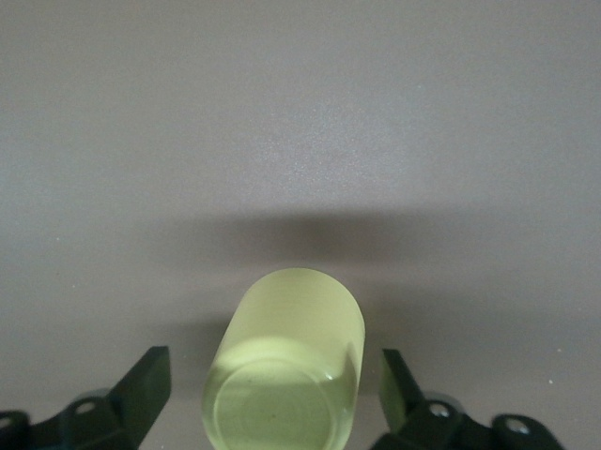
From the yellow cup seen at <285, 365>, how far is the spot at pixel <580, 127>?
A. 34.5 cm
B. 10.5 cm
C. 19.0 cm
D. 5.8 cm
C.

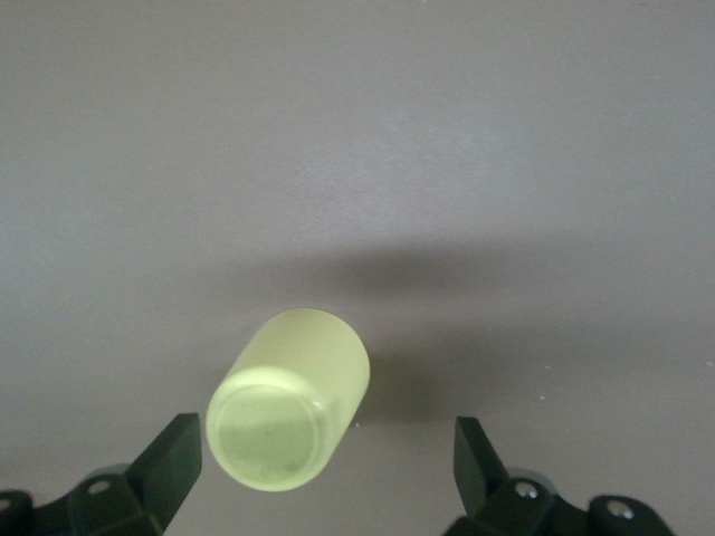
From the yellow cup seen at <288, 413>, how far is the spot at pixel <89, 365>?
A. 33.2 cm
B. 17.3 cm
B.

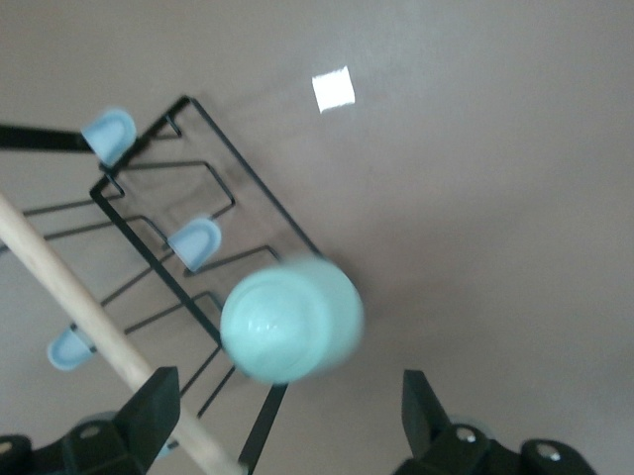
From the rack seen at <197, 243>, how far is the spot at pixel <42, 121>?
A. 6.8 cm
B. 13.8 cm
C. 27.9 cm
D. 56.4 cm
C.

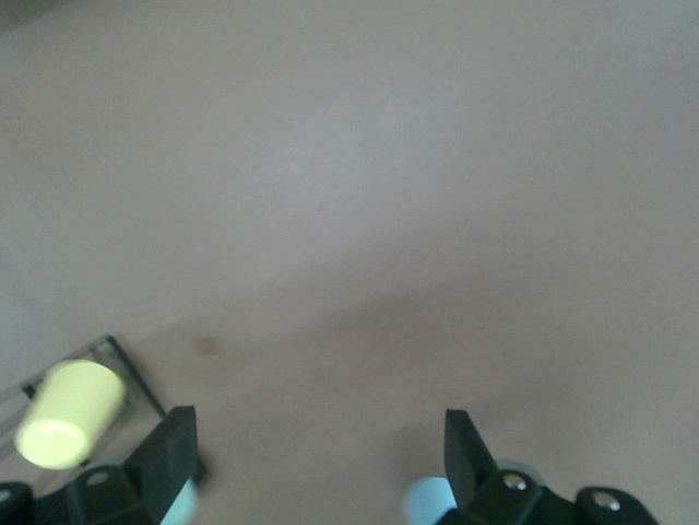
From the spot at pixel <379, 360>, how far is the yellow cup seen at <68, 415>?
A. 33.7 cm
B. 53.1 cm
A.

